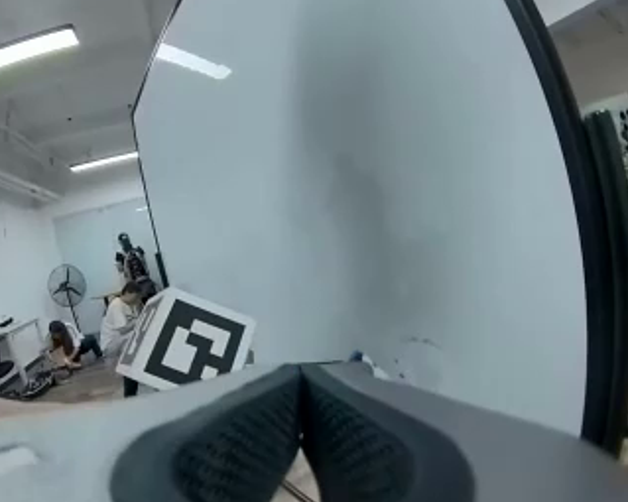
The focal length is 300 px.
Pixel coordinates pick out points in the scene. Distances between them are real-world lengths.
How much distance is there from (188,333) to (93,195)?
566.4cm

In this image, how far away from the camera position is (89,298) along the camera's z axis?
14.089ft

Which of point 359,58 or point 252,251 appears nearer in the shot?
point 359,58

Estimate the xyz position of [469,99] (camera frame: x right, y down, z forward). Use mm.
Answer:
(134, -126, 217)

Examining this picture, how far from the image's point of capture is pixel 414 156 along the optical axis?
0.885 ft

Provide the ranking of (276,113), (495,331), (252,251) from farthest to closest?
1. (252,251)
2. (276,113)
3. (495,331)

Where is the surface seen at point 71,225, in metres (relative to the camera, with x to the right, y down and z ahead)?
(-4.153, -0.355, 4.211)

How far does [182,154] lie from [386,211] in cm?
59.0

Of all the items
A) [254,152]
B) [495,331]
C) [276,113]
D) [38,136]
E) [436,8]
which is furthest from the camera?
[38,136]

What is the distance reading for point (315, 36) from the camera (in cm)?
30.5

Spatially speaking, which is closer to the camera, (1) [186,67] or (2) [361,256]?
(2) [361,256]

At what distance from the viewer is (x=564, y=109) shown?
16.5cm

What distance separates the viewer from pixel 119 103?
3845mm

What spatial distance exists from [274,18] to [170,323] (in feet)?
1.341

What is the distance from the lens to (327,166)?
0.353 metres

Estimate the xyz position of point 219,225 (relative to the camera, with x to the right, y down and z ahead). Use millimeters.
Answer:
(-202, -53, 612)

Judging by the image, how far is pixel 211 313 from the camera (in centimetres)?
19.2

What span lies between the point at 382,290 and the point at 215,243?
437mm

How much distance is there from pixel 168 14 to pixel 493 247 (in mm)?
3836

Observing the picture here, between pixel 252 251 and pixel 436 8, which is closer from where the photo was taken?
pixel 436 8

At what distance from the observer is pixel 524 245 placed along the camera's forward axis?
220 mm

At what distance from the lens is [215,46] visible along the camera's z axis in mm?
460

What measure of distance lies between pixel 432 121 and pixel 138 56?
4289mm
